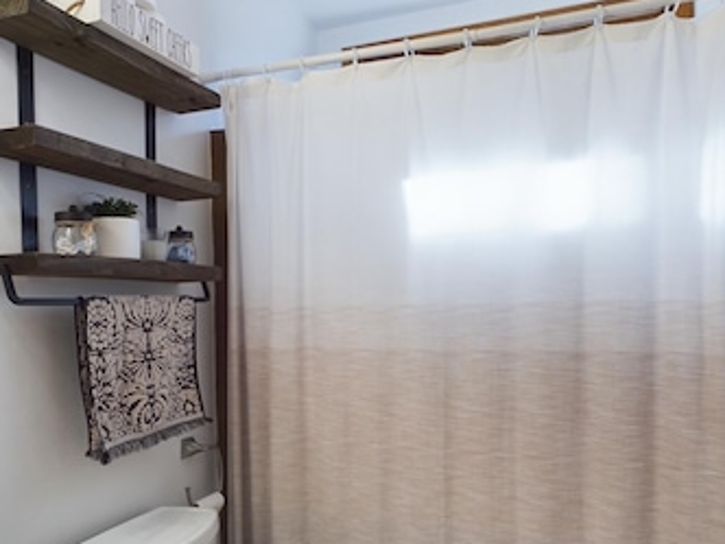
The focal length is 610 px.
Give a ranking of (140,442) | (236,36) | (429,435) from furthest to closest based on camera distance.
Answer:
(236,36) > (429,435) > (140,442)

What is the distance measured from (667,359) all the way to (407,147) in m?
0.85

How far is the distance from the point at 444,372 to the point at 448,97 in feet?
2.42

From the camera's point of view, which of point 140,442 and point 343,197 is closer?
point 140,442

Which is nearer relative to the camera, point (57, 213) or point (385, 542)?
point (57, 213)

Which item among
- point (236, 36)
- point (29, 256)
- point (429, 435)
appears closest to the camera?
point (29, 256)

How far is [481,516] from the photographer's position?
1587mm

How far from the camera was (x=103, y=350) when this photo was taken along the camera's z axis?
1.29 metres

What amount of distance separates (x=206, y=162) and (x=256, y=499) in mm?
1067

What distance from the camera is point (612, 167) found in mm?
1558

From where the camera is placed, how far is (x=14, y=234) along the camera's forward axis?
1250mm

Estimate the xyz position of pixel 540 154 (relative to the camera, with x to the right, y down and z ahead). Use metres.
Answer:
(0.44, -0.29, 1.61)

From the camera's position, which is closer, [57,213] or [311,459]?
[57,213]

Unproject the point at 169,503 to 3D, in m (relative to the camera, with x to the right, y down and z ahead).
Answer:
(-0.55, 0.66, 1.64)

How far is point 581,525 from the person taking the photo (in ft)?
4.97

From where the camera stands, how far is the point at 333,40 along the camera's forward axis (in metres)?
2.65

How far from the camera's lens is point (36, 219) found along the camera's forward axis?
1297mm

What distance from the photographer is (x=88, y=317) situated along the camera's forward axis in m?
1.26

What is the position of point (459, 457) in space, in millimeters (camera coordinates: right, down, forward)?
(256, 503, 1614)

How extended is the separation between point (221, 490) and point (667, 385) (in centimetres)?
131

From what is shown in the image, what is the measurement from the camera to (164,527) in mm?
1415

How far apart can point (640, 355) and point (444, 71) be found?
890 mm

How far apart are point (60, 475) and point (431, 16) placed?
2088mm
